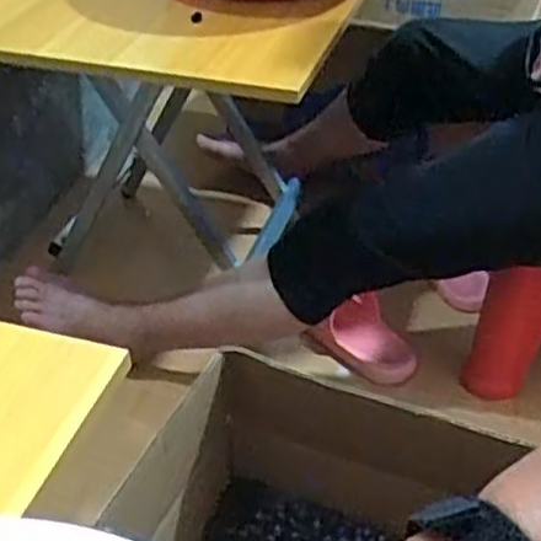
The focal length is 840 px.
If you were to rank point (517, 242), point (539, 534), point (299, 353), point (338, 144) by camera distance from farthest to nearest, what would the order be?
point (338, 144) > point (299, 353) > point (517, 242) > point (539, 534)

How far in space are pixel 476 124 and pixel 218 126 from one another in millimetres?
463

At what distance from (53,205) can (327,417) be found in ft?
2.633

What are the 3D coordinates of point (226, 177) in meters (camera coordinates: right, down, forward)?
(-0.079, -0.168, 1.507)

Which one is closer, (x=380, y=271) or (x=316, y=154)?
(x=380, y=271)

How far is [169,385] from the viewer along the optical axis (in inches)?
45.85

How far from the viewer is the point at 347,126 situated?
1.379 metres

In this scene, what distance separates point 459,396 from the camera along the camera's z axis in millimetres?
1180

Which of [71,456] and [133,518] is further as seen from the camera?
[71,456]

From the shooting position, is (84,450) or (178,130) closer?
(84,450)

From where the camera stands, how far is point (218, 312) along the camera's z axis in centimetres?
110.6

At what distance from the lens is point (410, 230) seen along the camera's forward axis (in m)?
1.011

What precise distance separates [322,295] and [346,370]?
189 millimetres

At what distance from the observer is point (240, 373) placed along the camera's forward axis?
0.843 m

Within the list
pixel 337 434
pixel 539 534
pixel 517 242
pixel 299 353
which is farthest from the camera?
pixel 299 353

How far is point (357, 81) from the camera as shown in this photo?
130.0cm

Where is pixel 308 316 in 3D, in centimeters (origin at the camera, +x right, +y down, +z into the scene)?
(4.8, 5.8, 106.3)

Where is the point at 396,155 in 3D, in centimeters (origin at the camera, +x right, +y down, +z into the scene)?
(21.3, -19.4, 140.1)

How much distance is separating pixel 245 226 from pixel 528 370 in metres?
0.596

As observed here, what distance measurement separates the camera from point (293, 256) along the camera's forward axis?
3.463 ft

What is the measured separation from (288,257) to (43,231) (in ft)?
1.855

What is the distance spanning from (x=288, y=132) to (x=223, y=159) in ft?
0.413

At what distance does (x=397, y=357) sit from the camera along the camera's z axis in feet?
3.964
